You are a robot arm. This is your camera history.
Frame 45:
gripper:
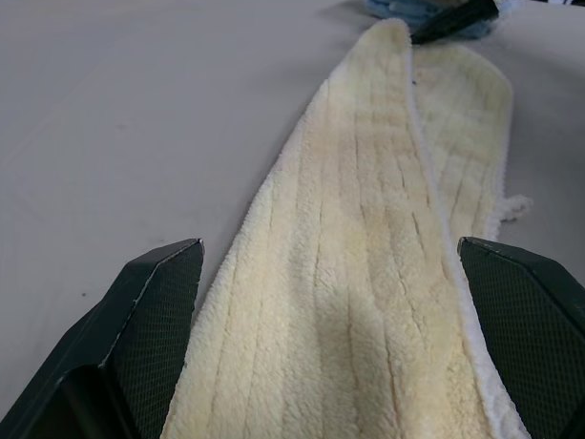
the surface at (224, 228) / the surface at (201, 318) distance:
6.7 centimetres
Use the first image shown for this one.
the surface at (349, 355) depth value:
13.9 centimetres
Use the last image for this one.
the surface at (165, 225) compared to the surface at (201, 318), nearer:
The surface at (201, 318)
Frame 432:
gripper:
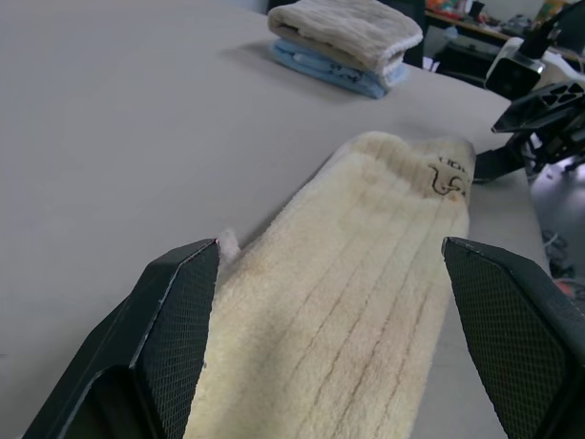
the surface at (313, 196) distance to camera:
25.7 centimetres
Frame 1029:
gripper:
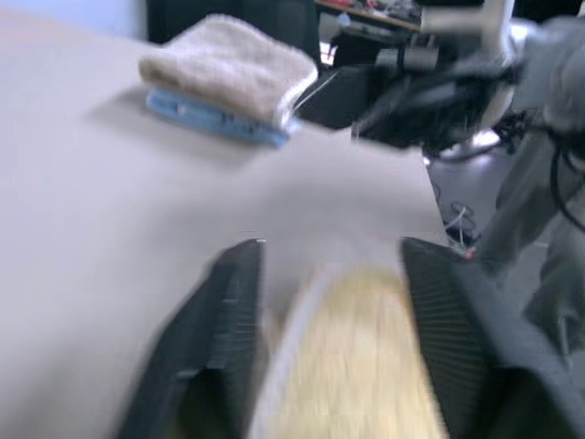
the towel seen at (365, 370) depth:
21.3 centimetres
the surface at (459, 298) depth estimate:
7.1 centimetres
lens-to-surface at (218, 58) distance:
43.5 centimetres
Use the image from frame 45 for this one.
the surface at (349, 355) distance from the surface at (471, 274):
6.1 centimetres
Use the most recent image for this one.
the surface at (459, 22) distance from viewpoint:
19.4 centimetres
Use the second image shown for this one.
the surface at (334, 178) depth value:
28.0 centimetres
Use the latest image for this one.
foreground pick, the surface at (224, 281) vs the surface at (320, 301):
The surface at (224, 281)
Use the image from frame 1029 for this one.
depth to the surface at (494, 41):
19.2 centimetres
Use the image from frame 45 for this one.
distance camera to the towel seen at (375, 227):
19.0 centimetres
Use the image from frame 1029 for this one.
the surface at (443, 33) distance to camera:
19.7 centimetres
